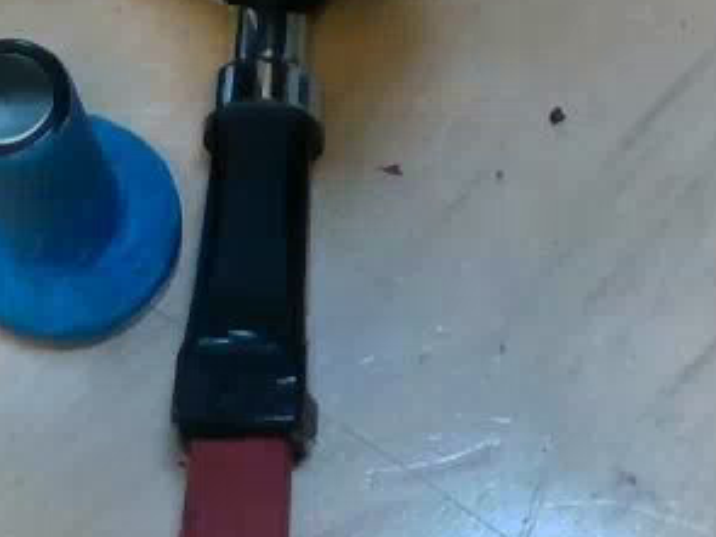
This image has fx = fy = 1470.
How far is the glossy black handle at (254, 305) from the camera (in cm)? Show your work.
Real span ≈ 7.0 cm
Opposite edges: (241, 437), (276, 103)
Span in the image = √((276 − 241)² + (437 − 103)²) = 336 px
Distance = focal length × real span ÷ span in the image = 1470 × 7.0 ÷ 336 = 30.6 cm
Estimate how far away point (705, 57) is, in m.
0.34
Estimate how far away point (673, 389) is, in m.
0.31
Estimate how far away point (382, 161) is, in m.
0.33
